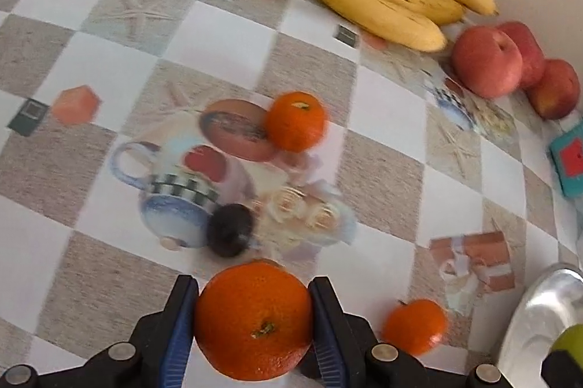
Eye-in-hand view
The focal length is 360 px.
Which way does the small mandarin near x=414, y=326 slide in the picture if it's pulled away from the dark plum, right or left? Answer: Right.
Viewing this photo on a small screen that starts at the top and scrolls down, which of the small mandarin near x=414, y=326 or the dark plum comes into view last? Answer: The small mandarin.
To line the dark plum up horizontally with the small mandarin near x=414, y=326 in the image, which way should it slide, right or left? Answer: Right.
